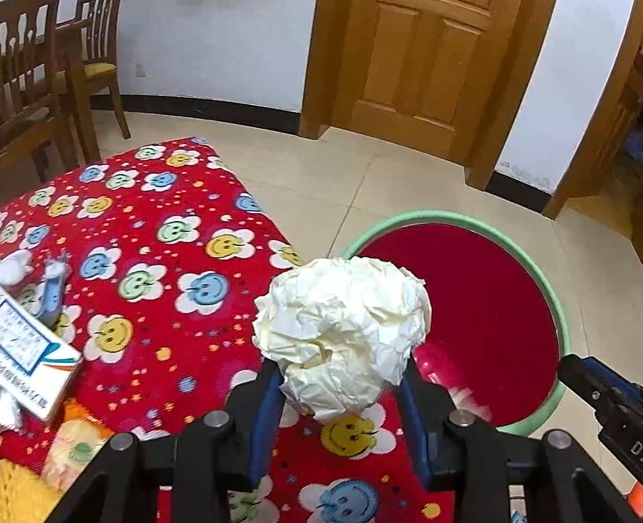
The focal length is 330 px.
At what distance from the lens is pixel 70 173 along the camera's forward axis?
30.4 cm

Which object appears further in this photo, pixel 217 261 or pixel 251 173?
pixel 251 173

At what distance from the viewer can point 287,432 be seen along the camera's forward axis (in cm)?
15.5

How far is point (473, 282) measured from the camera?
0.368 metres

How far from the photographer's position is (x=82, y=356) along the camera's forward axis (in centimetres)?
15.3

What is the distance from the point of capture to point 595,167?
1519 millimetres

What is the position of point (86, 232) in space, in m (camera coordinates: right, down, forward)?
(-0.212, -0.028, 0.243)

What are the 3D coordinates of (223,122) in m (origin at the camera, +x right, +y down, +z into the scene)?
(-0.560, -0.780, 1.691)

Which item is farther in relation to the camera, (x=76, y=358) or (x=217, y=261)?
(x=217, y=261)

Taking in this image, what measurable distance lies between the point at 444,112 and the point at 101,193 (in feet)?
5.332

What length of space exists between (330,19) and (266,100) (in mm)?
532

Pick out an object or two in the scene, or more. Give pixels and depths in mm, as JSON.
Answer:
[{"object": "closed wooden door", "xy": [424, 22], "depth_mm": 1208}]

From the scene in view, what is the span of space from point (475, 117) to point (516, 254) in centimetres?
145.5

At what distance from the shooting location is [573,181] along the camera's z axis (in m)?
1.250

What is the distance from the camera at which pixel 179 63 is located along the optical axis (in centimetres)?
150.6

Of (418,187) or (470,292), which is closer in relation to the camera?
(470,292)

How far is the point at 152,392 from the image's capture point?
15.9 cm

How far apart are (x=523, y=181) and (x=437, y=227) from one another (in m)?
1.388
